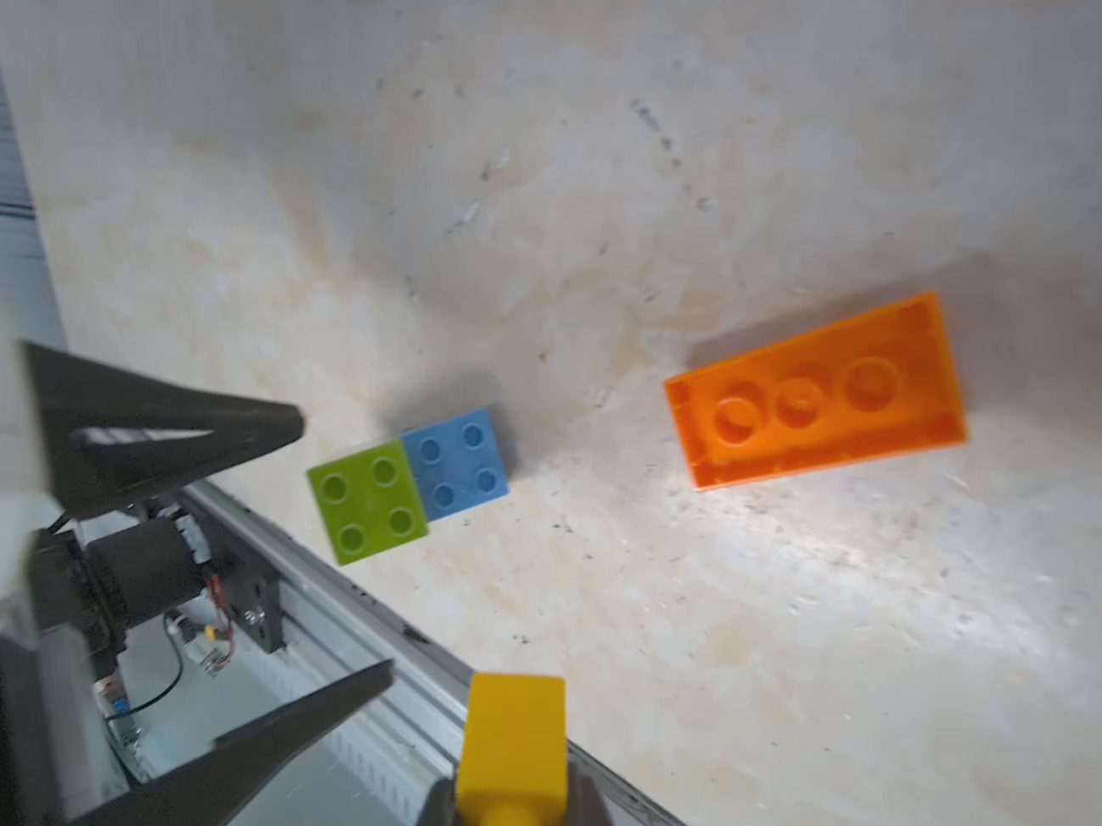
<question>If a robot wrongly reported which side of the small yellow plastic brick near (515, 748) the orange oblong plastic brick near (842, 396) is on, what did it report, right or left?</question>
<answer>Left</answer>
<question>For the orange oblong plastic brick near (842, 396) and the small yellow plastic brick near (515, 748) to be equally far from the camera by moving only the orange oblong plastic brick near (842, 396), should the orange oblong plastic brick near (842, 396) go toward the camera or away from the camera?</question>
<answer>Toward the camera</answer>
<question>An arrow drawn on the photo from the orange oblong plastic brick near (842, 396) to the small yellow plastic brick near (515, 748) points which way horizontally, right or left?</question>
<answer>Left</answer>
